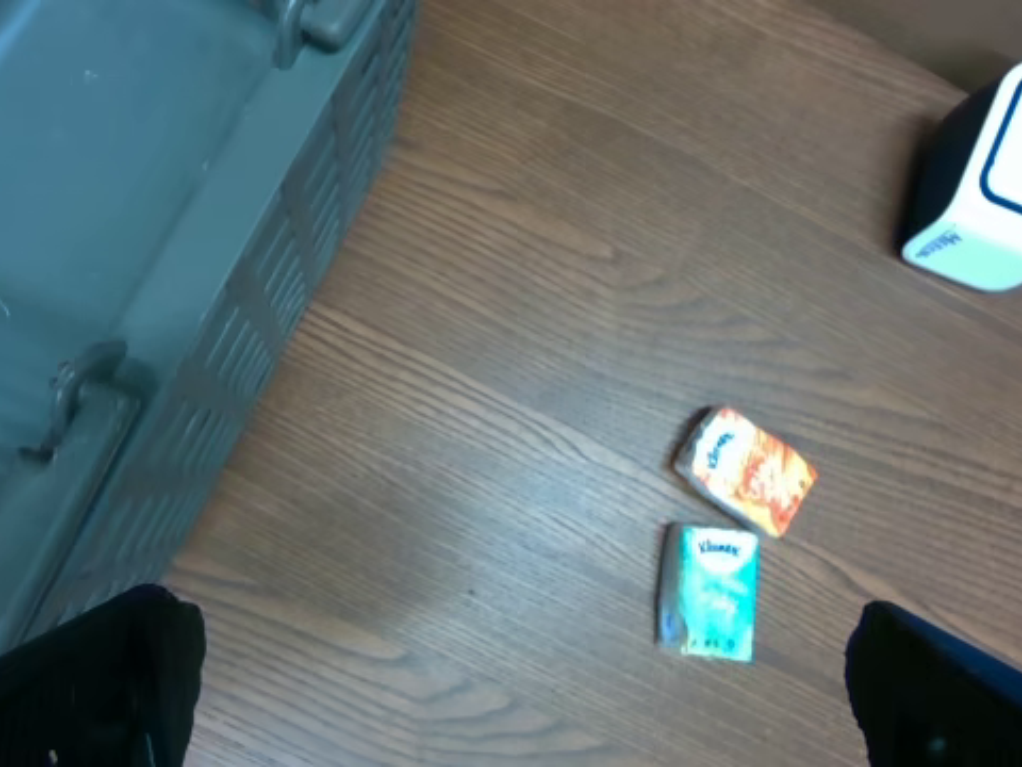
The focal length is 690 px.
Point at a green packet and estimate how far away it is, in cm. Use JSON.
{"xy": [710, 572], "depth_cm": 40.5}
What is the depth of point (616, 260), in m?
0.46
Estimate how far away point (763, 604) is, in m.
0.44
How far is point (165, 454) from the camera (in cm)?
23.7
